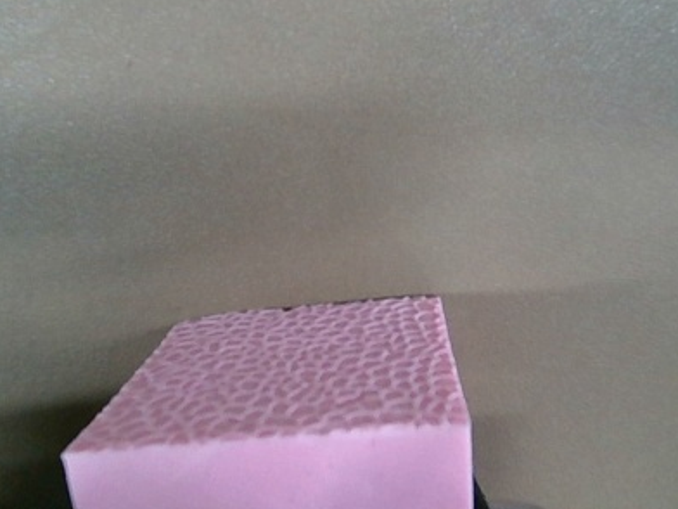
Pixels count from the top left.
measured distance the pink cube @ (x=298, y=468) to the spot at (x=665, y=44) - 0.114 m.
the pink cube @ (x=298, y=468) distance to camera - 0.096 m.
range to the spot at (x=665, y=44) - 0.138 m.
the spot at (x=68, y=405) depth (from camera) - 0.164 m.
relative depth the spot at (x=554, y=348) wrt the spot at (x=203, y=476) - 0.062 m.
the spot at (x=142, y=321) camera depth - 0.158 m.
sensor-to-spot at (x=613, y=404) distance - 0.163 m.
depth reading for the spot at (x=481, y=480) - 0.170 m.
